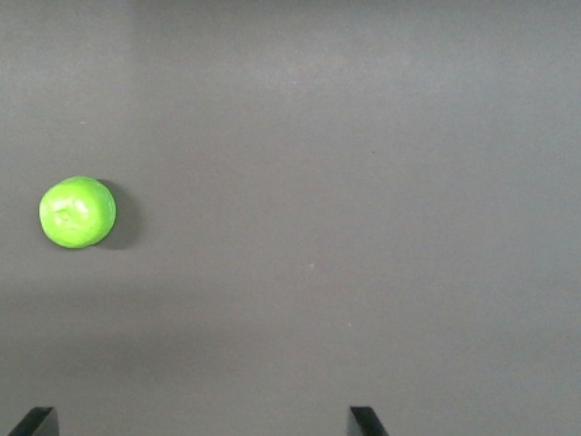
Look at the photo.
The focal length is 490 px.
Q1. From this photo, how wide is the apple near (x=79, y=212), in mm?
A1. 83 mm

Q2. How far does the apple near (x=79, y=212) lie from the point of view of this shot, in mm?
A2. 502 mm

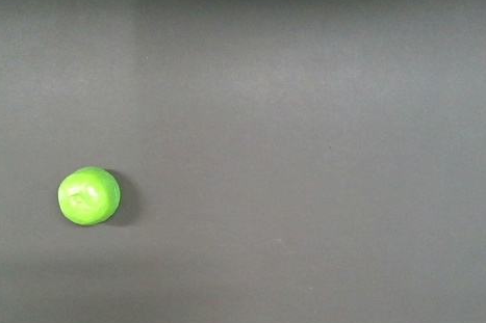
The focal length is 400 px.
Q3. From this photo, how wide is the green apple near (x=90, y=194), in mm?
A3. 79 mm

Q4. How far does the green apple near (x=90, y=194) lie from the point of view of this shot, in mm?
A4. 505 mm

